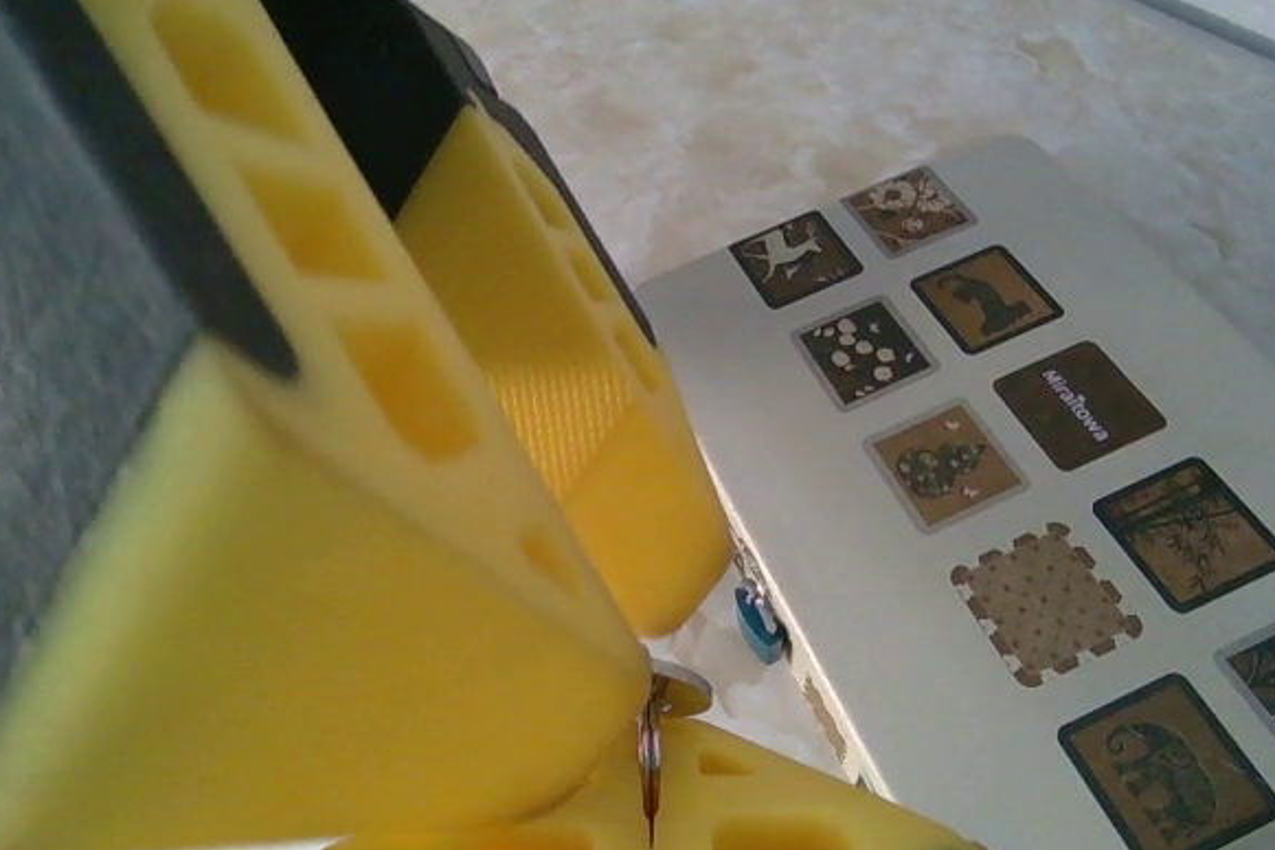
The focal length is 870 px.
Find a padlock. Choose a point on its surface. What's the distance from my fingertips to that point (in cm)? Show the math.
Where the fingertips would meet: at (642, 768), depth ≈ 9.3 cm
Padlock: at (758, 624), depth ≈ 30.6 cm
Ahead = object depth - fingertip depth = 30.6 - 9.3 = 21.3 cm
Right of the fingertips ≈ 4.2 cm
Down from the fingertips ≈ 2.9 cm
Straight-line distance = √(ahead² + right² + down²) = √(21.3² + 4.2² + 2.9²) = 21.9 cm
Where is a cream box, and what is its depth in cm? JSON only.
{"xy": [922, 323], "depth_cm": 30.2}
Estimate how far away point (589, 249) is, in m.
0.111
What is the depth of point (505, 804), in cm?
6.4
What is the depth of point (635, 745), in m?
0.083
